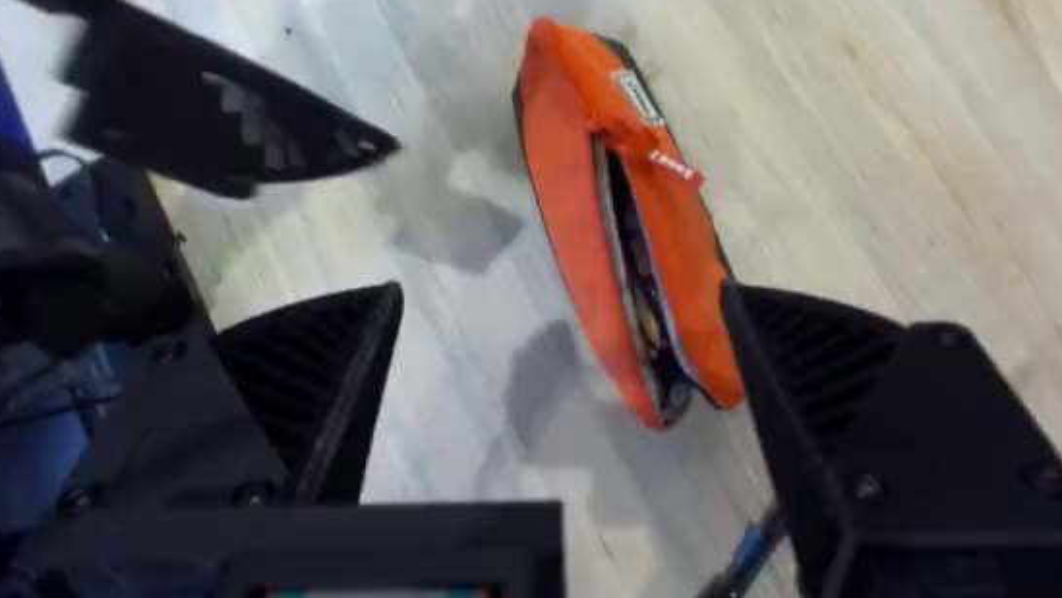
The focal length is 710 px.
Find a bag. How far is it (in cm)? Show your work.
Pixel: (561, 192)
Edges: (573, 27), (682, 412)
Size in pixels = √((682 - 573)² + (412 - 27)²) = 400 px
True size ≈ 21.8 cm
Distance = focal length × true size / size in pixels = 710 × 21.8 / 400 = 38.7 cm
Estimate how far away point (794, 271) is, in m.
0.407
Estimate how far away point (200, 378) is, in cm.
13.7
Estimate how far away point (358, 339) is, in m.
0.158
